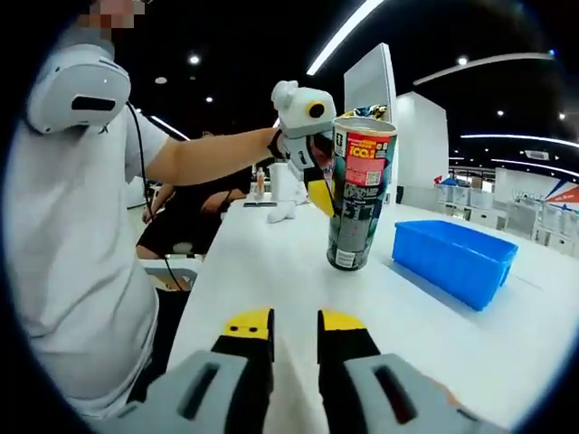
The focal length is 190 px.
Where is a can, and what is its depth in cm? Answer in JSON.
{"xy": [365, 140], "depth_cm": 15.0}
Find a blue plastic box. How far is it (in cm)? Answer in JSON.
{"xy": [435, 248], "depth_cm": 23.6}
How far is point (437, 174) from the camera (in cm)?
255.2
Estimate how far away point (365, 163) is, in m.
0.164
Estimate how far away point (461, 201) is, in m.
1.794
